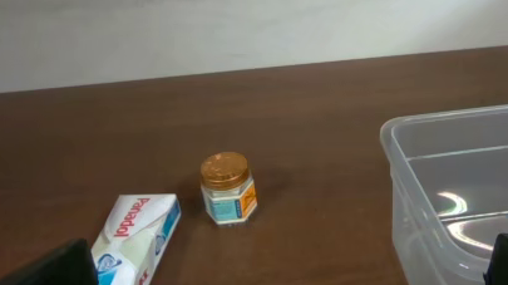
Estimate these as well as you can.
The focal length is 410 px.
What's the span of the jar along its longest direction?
Around 60 mm.
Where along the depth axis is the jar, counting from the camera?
Around 322 mm.
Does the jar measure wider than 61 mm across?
No.
